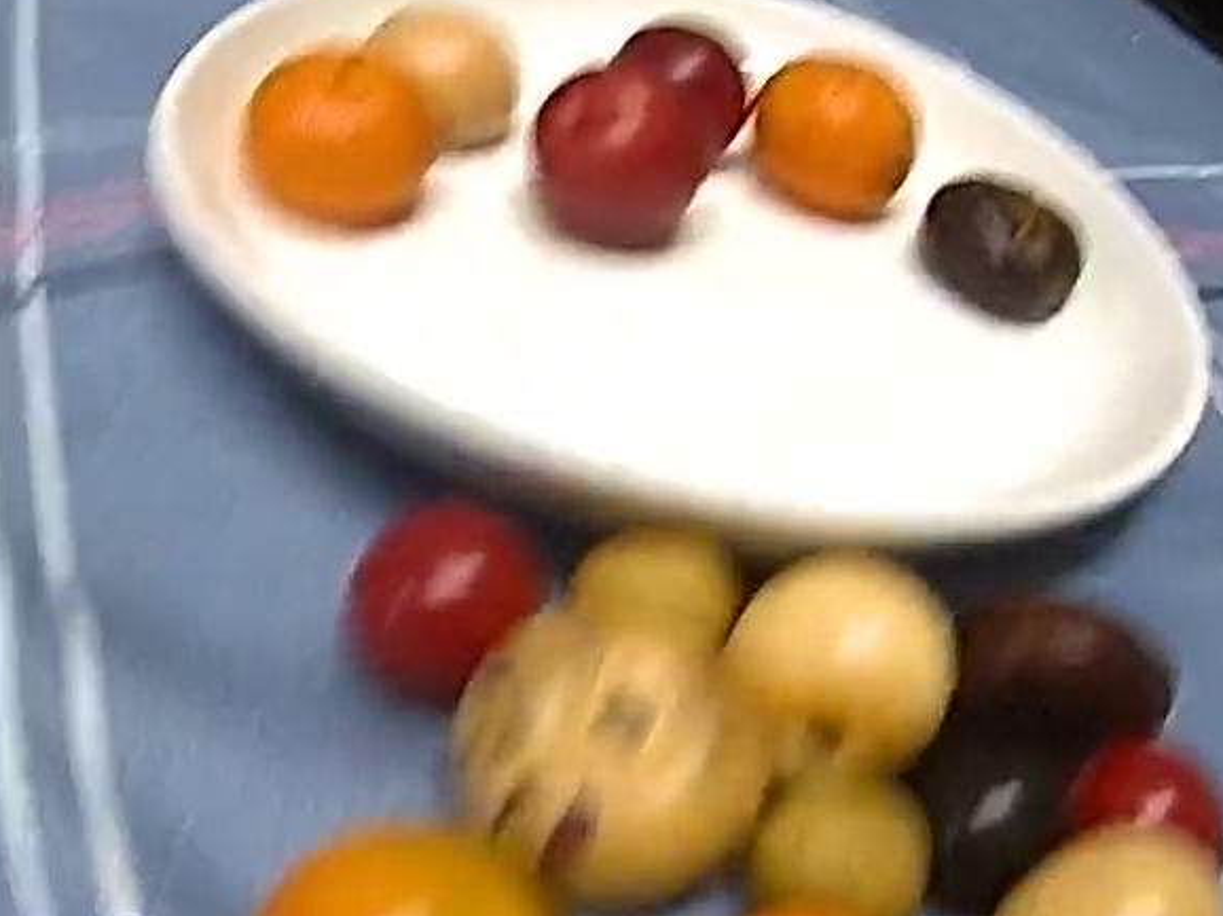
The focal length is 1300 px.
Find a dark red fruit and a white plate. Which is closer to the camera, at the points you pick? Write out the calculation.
Dark red fruit: pixel (443, 587), depth ≈ 19.8 cm
White plate: pixel (771, 377), depth ≈ 28.3 cm
Depths: 19.8 < 28.3
Closer: dark red fruit
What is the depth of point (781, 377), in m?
0.28
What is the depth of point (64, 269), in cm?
27.1
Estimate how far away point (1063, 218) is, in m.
0.31
